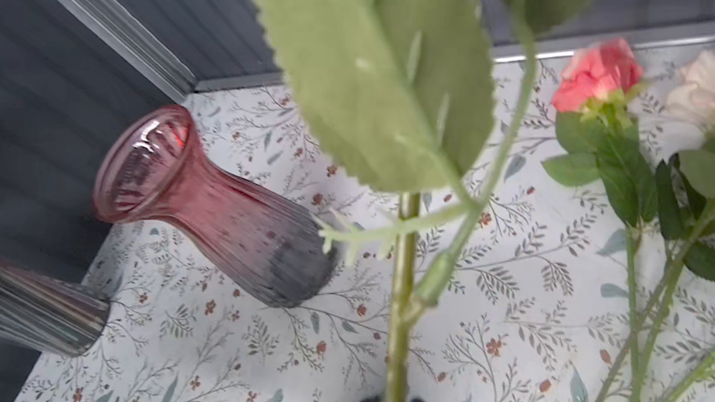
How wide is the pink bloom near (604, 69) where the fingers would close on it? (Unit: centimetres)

Approx. 4.8cm

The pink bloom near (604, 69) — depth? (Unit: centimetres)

Approx. 39.5cm

